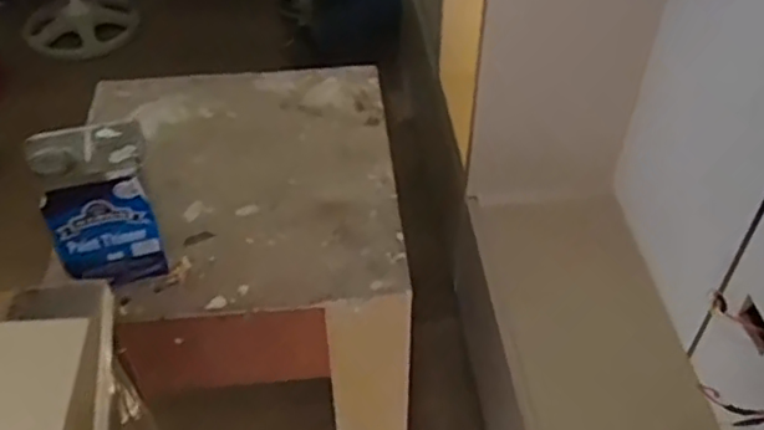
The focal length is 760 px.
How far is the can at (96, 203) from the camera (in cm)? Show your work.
Endpoints: (83, 125), (114, 285)
True size ≈ 24.1 cm
Apparent size = √((114 − 83)² + (285 − 125)²) = 163 px
Distance from the camera = focal length × true size ÷ apparent size = 760 × 24.1 ÷ 163 = 112.4 cm
